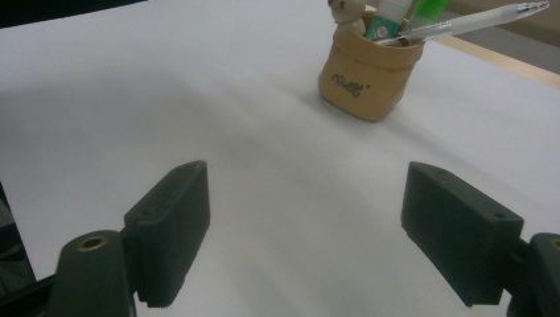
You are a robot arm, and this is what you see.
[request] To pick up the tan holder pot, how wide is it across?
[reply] 7.3 cm
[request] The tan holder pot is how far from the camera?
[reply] 24.5 cm
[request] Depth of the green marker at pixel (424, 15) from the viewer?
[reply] 22.8 cm
